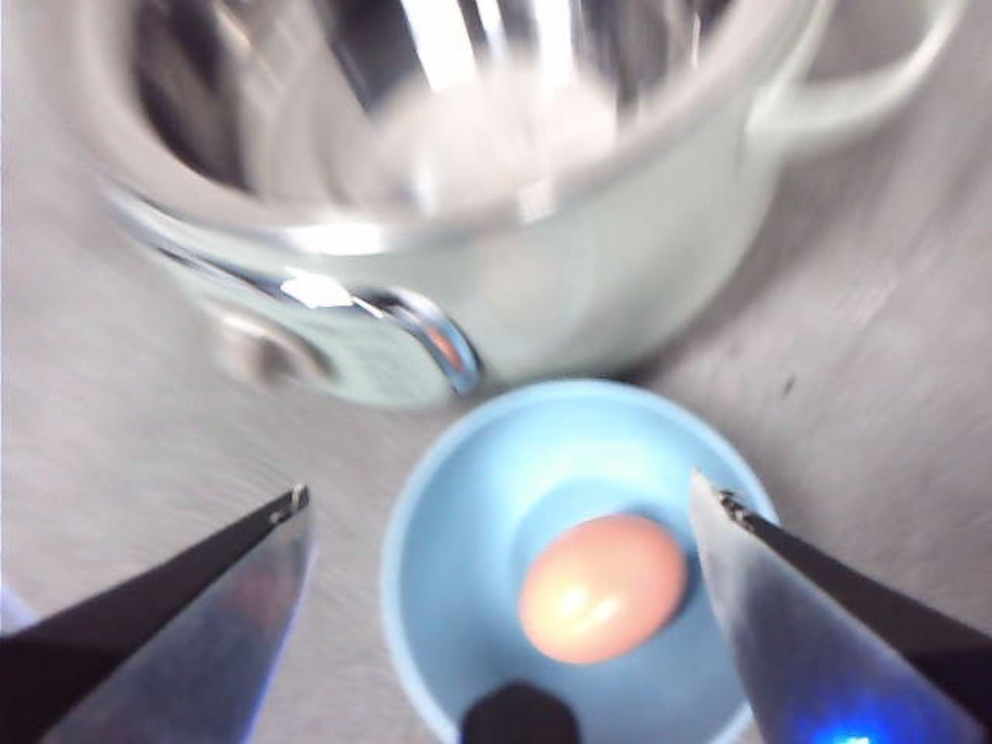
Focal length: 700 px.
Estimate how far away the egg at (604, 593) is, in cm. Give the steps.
Real size ≈ 4.0 cm
Edges: (567, 532), (636, 646)
Size in pixels = √((636 - 567)² + (646 - 532)²) = 133 px
Distance = focal length · real size / size in pixels = 700 · 4.0 / 133 = 21.1 cm
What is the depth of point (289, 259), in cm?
18.0
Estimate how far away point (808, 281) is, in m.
0.292
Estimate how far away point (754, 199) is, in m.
0.229
